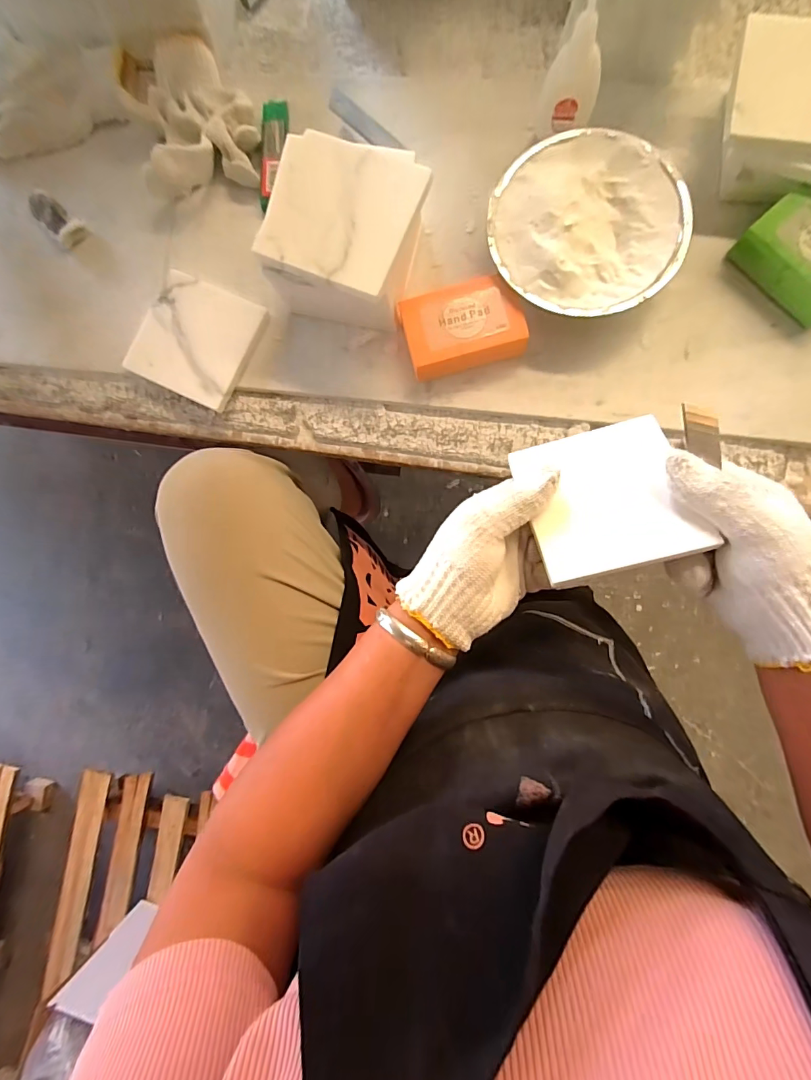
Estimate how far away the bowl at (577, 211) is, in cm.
36.0
